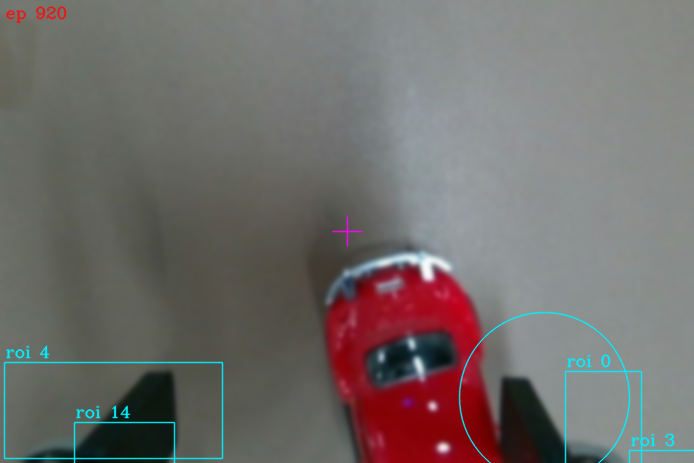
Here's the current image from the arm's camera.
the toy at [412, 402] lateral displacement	right 2 centimetres
